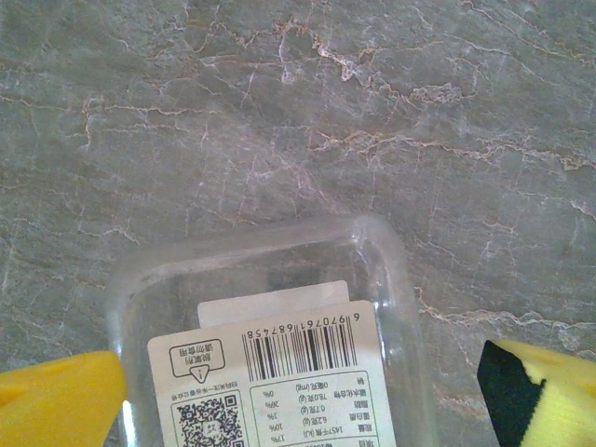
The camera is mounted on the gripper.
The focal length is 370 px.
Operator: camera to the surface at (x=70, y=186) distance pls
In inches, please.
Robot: 5.8
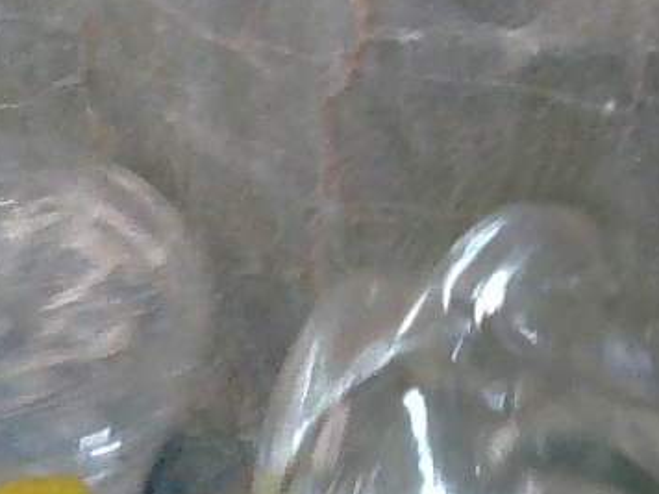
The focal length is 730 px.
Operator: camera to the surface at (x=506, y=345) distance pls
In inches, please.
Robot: 3.9
